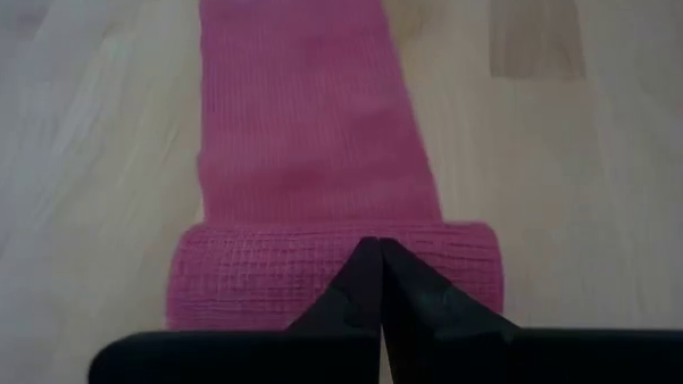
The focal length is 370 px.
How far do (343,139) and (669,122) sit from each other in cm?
14.2

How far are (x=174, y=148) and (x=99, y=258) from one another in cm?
5.8

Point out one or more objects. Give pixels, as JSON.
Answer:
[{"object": "roll", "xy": [333, 274]}]

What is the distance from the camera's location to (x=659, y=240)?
138mm

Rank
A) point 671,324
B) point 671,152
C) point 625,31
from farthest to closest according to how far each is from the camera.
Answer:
point 625,31
point 671,152
point 671,324

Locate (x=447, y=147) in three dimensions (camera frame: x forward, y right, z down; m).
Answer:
(0.162, 0.047, -0.020)

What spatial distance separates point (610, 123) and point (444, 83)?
74mm

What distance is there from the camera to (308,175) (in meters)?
0.161

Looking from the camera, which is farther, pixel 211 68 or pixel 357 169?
pixel 211 68

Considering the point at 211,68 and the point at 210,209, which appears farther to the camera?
the point at 211,68

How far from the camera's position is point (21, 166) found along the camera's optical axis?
18.0 cm

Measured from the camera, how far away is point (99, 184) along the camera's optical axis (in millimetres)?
172

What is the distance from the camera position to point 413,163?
15.9 centimetres

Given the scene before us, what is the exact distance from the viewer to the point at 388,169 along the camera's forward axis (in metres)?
0.158

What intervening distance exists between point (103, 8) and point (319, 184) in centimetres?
18.0

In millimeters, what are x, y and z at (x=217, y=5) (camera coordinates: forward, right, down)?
(205, -69, -104)

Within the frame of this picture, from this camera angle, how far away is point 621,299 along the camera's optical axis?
0.132 m

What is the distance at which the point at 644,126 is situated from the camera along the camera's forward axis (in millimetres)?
157
